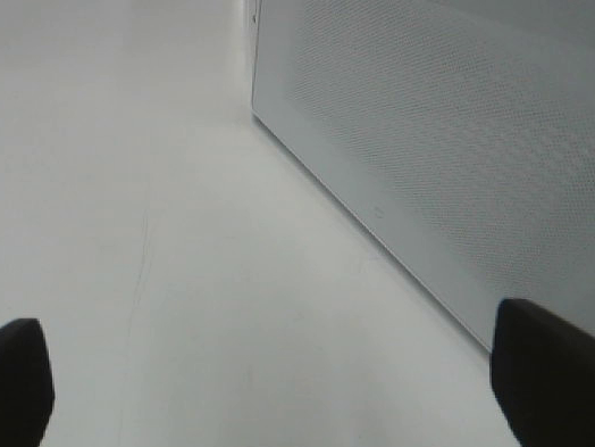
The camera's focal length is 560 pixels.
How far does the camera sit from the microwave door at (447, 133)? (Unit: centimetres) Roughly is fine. 36
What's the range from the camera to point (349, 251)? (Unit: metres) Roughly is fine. 0.46
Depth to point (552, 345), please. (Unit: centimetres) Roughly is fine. 10
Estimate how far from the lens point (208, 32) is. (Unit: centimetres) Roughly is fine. 64
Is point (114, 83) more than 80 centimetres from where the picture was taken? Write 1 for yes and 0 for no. 0
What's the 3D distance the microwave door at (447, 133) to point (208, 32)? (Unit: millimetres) 378
